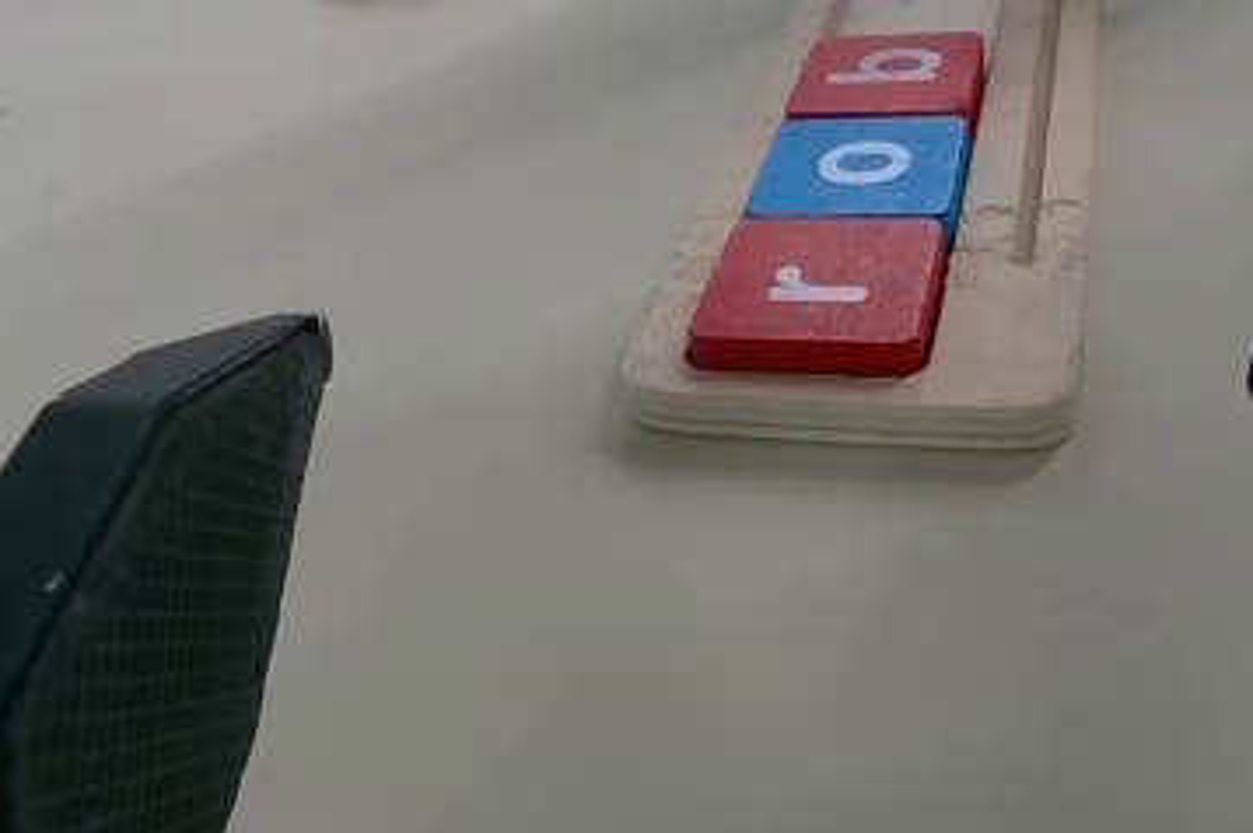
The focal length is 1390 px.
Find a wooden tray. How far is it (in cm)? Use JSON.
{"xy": [995, 386], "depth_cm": 18.5}
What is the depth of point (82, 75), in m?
0.377
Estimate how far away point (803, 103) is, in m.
0.257
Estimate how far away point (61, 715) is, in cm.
6.2
